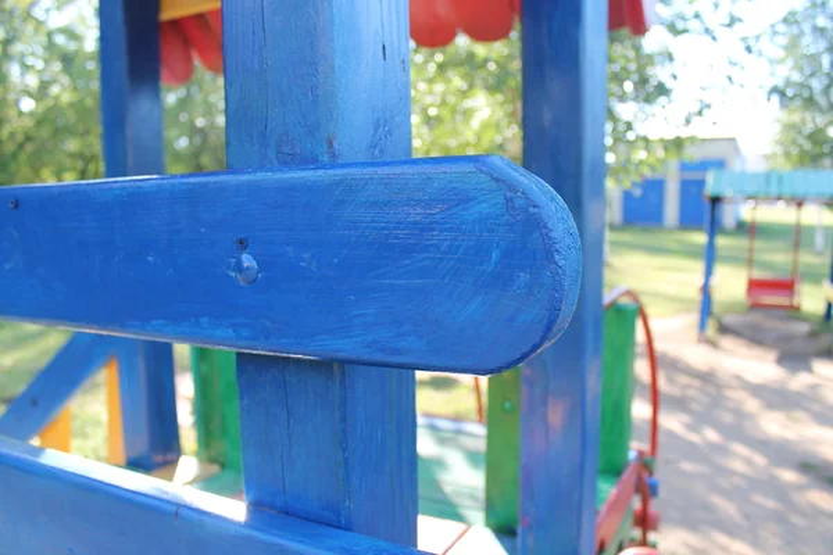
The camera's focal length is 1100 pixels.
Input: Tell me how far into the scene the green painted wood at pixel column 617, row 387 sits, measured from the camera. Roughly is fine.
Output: 10 ft
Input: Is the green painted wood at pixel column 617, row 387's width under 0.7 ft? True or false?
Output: True
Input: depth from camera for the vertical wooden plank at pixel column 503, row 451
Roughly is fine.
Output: 9 ft
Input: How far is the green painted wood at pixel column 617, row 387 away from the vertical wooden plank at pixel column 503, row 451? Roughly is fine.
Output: 2 ft
